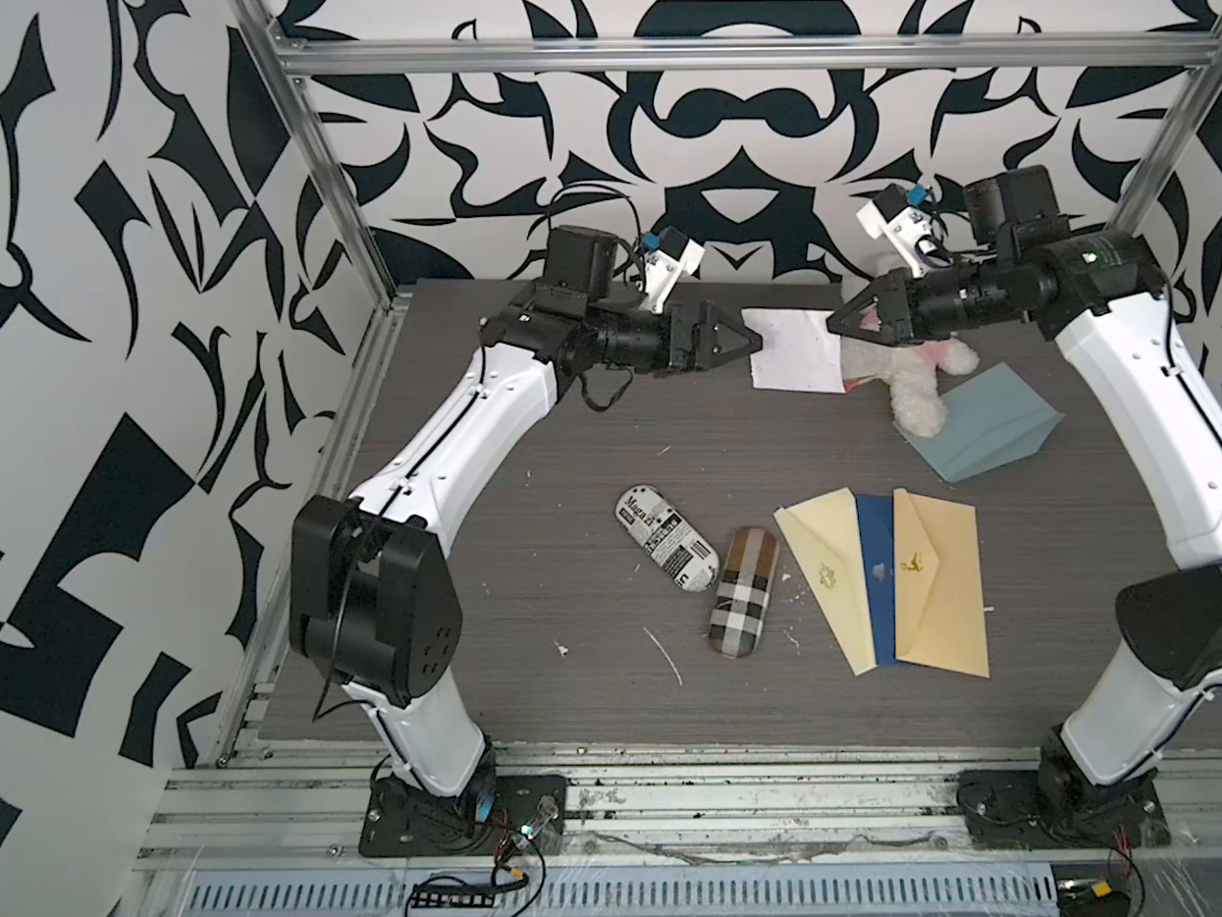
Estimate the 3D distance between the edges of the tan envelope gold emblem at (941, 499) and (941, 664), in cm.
20.6
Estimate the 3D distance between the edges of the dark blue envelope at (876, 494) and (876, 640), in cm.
18.3
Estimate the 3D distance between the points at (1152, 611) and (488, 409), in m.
0.482
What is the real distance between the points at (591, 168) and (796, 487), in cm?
54.4
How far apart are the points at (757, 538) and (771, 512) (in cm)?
5.7
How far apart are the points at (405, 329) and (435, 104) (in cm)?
35.8
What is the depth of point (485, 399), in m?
0.553
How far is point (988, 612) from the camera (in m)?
0.891
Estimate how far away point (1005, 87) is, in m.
1.005
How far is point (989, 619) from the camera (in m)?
0.883
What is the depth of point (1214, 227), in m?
0.975
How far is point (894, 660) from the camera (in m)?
0.843
